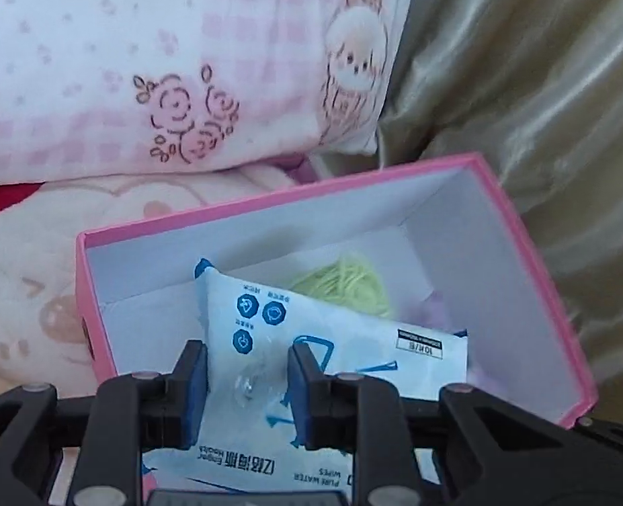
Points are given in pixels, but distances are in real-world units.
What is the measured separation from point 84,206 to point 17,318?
0.306 ft

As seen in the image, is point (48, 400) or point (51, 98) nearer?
point (48, 400)

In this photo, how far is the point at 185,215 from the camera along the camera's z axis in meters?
0.240

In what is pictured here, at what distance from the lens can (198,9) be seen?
0.308 meters

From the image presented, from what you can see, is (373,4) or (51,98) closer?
(51,98)

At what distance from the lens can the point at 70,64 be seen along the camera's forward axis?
271 mm

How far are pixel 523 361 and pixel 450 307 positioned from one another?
84mm

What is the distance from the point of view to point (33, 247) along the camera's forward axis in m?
0.300

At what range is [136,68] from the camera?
30.1 centimetres

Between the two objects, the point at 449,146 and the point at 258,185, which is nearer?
the point at 258,185

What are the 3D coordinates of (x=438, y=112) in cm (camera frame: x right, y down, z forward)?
(18.1, -19.3, 67.0)

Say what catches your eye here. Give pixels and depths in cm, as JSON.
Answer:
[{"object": "shiny beige curtain", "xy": [608, 92], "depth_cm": 49.1}]

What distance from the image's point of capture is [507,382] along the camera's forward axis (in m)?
0.375

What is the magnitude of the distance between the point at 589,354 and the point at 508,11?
0.450 metres

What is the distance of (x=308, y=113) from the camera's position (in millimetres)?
400

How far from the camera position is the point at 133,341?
304 mm

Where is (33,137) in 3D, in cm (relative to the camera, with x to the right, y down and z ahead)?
(-17.5, -7.4, 27.8)

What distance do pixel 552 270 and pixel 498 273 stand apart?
331mm
